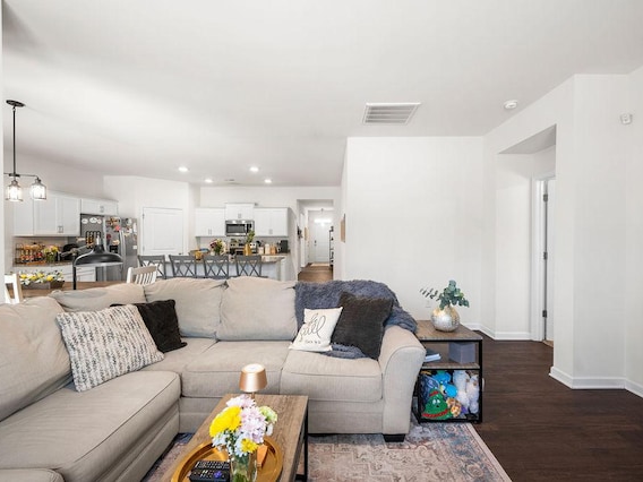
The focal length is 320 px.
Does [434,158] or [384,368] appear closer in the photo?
[384,368]

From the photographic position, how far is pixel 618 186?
2630mm

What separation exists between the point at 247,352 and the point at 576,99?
135 inches

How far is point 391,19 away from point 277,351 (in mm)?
2351

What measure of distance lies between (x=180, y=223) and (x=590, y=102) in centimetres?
748

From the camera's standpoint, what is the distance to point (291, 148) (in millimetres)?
4848

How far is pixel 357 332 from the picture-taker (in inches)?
88.6

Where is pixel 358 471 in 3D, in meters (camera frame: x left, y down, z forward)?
(-0.21, 1.27, 1.75)

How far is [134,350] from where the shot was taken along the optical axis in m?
2.06

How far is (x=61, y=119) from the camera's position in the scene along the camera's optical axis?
3.82 m

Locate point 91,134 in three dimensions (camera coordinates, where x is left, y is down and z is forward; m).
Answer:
(3.00, -1.40, 4.31)

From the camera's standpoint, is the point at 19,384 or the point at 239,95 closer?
the point at 19,384

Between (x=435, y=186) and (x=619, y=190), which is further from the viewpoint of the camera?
(x=435, y=186)

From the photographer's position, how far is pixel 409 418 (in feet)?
6.49

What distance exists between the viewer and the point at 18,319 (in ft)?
5.75

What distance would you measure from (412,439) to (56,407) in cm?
197

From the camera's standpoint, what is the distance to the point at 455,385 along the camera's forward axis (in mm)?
2223

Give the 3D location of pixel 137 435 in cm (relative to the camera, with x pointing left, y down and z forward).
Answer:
(87, 92, 155)

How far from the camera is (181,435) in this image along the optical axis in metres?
2.10

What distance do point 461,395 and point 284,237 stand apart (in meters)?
6.38

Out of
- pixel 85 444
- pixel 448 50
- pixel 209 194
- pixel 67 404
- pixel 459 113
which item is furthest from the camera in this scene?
pixel 209 194

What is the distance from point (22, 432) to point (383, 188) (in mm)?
3890

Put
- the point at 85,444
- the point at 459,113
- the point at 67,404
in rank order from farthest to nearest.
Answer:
the point at 459,113, the point at 67,404, the point at 85,444
